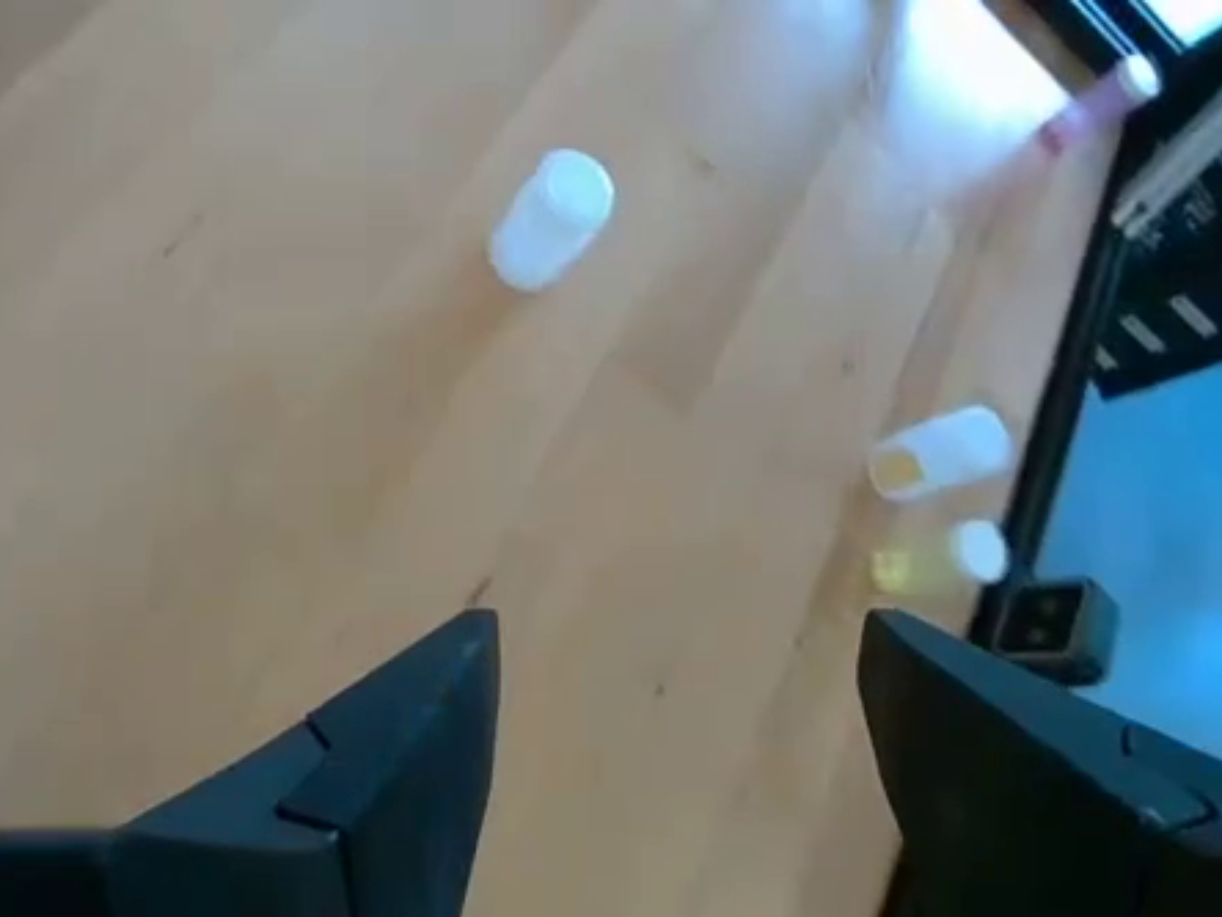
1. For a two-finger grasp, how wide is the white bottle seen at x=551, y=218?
Around 34mm.
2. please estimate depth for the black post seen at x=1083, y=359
Around 543mm.
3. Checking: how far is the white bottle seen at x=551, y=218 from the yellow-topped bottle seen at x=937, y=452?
Around 207mm.
